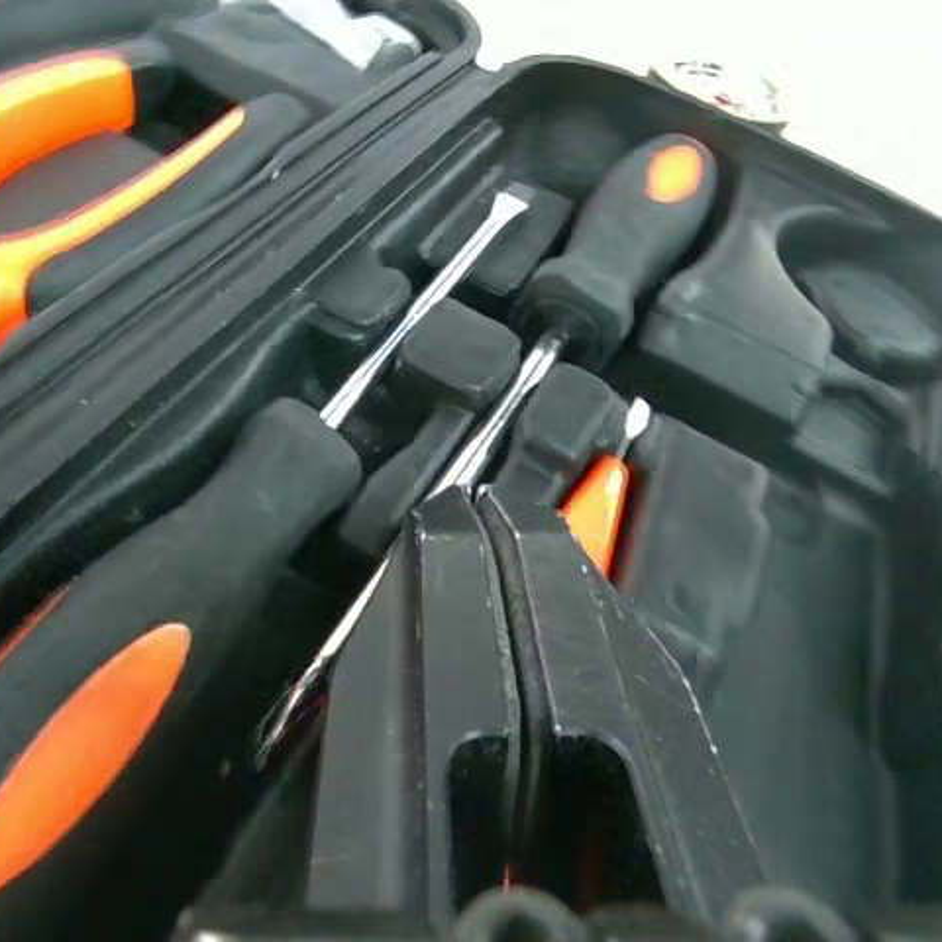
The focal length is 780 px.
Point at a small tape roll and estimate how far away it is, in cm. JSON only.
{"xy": [727, 81], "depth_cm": 21.7}
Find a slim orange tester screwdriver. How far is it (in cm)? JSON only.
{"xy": [595, 511], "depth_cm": 11.8}
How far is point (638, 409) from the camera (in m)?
0.14
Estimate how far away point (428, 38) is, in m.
0.19
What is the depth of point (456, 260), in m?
0.15
